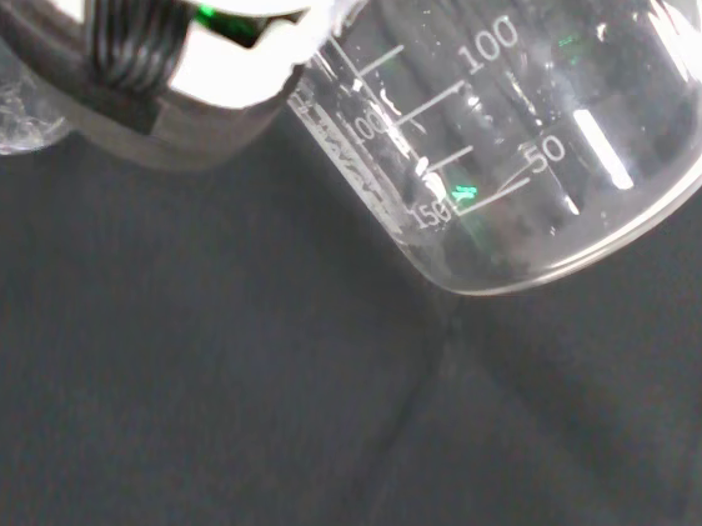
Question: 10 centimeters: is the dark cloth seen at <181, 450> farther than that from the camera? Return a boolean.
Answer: true

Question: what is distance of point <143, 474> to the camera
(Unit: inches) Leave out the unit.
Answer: 9.6

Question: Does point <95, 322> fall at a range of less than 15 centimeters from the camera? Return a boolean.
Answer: false

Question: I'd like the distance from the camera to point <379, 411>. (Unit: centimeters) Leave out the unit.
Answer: 31.1

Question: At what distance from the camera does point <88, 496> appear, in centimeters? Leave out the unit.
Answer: 23.3

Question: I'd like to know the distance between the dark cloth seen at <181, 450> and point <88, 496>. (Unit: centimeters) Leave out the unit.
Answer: 3.3

